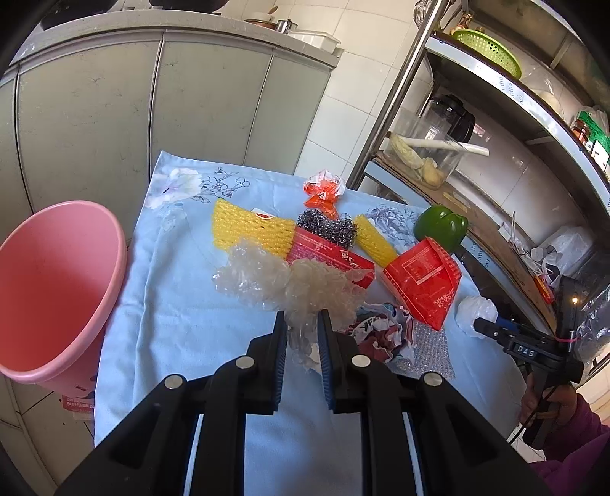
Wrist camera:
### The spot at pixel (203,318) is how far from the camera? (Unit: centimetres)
17.5 centimetres

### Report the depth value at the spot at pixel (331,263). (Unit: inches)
8.5 inches

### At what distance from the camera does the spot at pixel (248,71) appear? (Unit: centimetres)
56.4 centimetres

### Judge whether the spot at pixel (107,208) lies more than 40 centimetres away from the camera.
Yes

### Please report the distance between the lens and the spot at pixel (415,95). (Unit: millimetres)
679 millimetres

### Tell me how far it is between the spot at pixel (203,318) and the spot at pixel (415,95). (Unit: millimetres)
1001 millimetres

